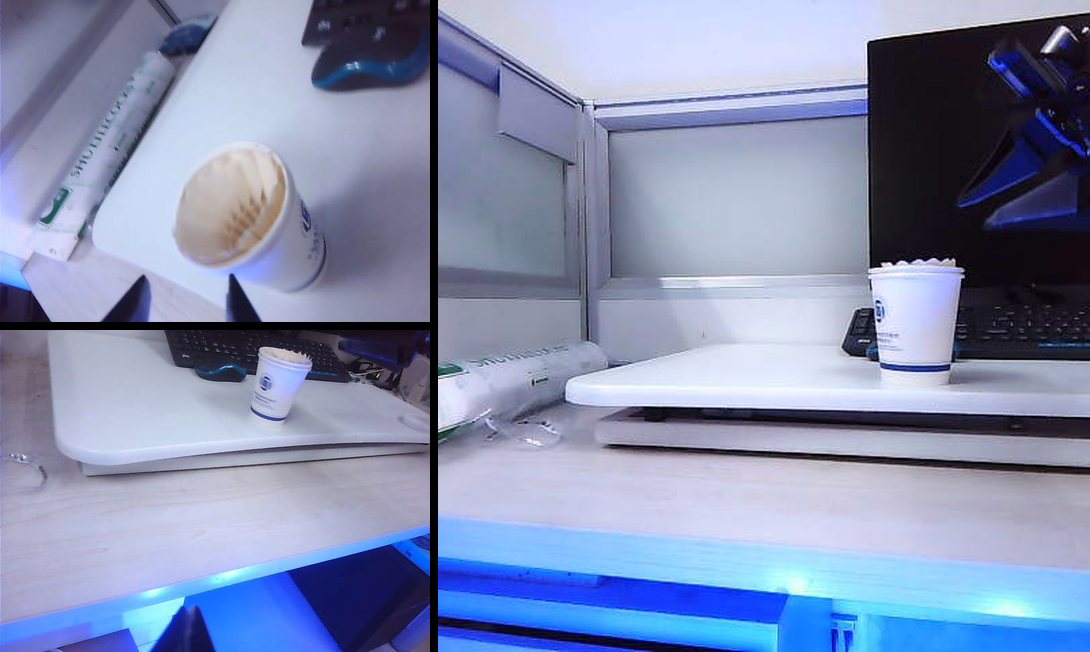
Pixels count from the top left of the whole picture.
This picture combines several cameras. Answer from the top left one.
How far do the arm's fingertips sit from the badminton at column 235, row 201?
8.4 cm
